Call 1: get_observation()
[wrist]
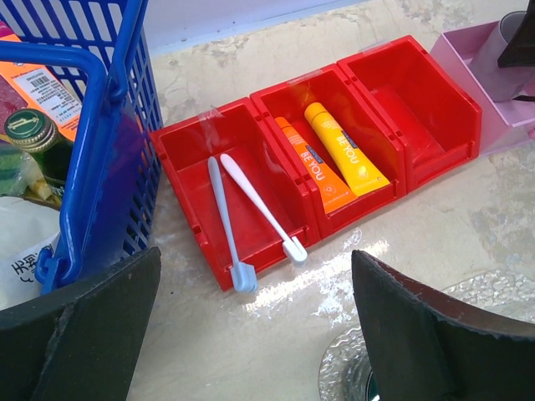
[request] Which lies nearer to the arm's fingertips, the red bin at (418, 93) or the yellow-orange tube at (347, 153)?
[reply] The yellow-orange tube.
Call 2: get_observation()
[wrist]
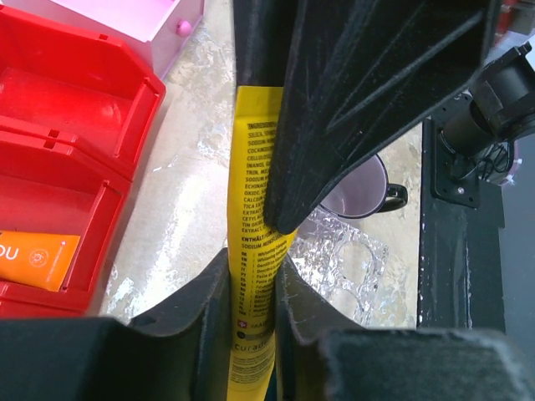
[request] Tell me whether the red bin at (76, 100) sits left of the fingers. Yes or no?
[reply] Yes.
